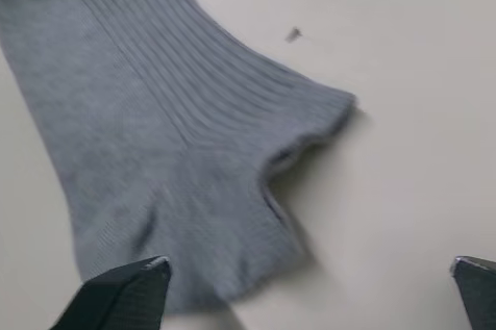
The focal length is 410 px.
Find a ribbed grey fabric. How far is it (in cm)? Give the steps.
Pixel: (168, 124)
Opposite edges: (52, 159), (297, 74)
Size in pixels = √((297 - 52)² + (159 - 74)²) = 259 px
True size ≈ 9.5 cm
Distance from the camera = focal length · true size / size in pixels = 410 · 9.5 / 259 = 15.0 cm
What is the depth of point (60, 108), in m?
0.156
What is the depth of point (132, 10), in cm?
16.5
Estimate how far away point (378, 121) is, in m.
0.130
